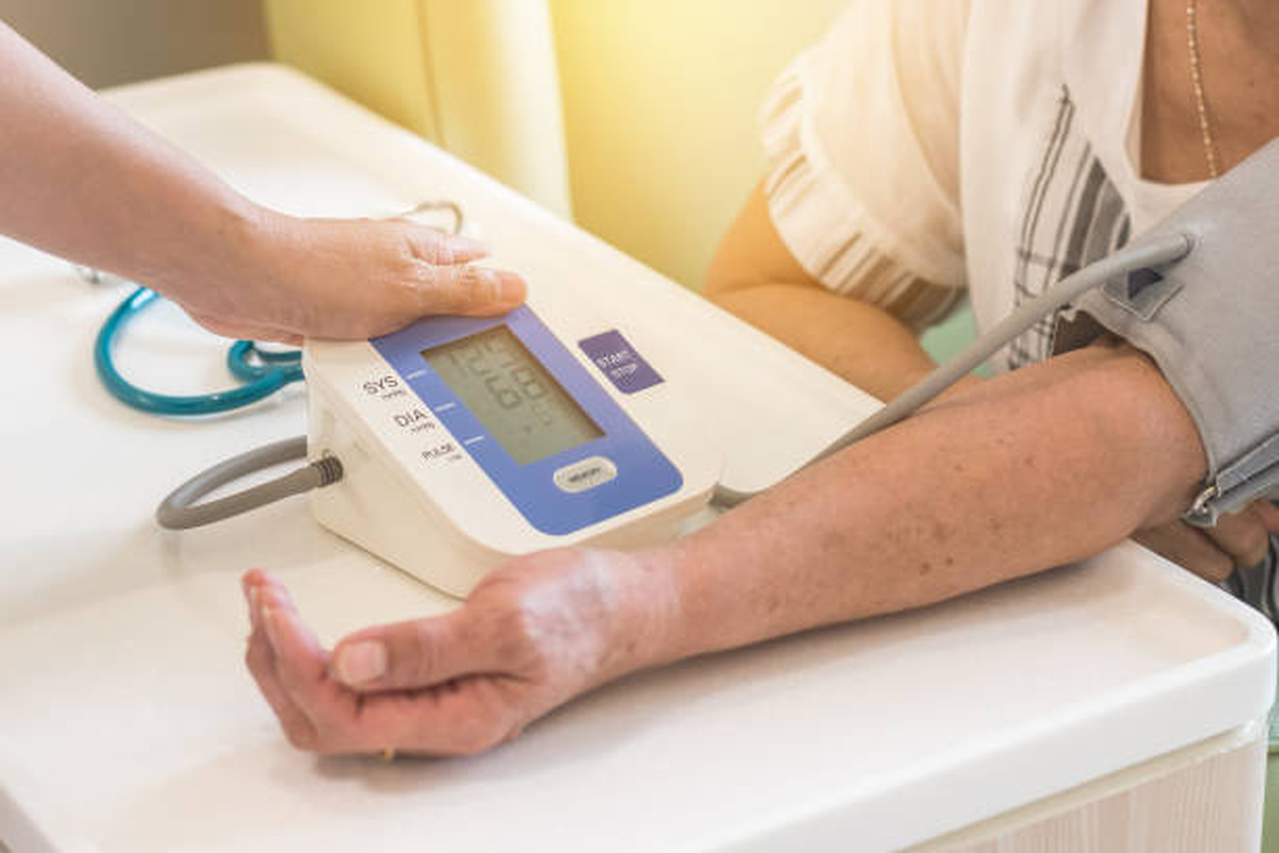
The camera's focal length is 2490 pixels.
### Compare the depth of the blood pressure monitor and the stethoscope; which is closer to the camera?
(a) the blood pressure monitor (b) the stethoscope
(a)

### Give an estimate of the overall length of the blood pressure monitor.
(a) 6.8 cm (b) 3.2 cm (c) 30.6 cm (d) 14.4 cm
(d)

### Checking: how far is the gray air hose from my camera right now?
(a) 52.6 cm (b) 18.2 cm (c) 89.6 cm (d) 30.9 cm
(c)

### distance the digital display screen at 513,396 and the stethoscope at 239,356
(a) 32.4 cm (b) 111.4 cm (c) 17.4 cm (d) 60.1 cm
(c)

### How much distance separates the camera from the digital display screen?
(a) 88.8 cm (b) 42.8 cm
(a)

